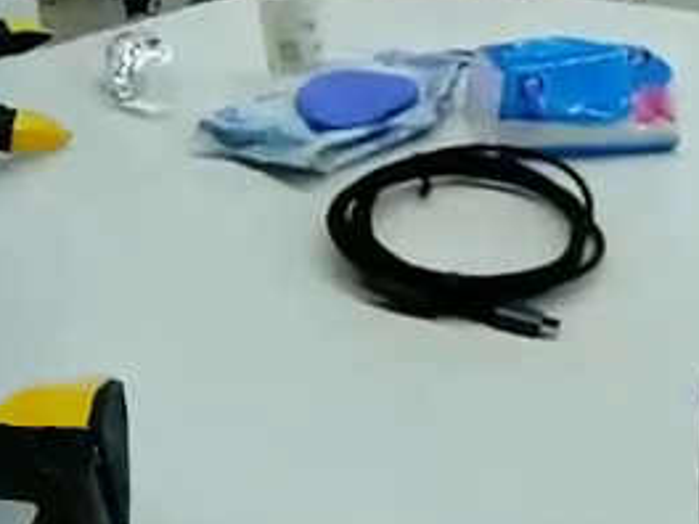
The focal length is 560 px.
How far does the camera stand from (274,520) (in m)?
0.154

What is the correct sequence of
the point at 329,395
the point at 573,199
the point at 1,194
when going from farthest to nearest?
the point at 1,194
the point at 573,199
the point at 329,395

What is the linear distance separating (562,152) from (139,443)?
0.296 metres

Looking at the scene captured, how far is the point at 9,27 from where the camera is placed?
14.61 inches

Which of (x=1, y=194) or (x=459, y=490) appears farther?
(x=1, y=194)

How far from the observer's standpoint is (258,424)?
0.185 m

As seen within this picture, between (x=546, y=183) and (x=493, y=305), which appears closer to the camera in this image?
(x=493, y=305)

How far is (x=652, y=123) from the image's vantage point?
333 mm

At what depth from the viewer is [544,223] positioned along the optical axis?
0.908ft

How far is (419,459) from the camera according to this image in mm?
170

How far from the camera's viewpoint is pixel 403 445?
175 mm

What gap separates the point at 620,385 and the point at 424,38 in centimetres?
54.7

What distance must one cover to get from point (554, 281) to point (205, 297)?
15.0cm

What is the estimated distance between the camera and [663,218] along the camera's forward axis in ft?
0.882

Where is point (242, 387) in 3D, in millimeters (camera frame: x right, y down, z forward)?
(-39, 47, 199)

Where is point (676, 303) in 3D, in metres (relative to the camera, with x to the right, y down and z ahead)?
(0.140, 0.024, 0.214)

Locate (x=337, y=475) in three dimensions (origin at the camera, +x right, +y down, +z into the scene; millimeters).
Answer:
(-5, 67, 167)

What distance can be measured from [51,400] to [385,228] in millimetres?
209

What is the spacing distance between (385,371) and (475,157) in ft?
0.531

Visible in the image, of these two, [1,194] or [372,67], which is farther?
[372,67]

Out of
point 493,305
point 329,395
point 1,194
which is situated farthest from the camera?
point 1,194

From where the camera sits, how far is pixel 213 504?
6.21 inches

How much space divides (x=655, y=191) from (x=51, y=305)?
330mm
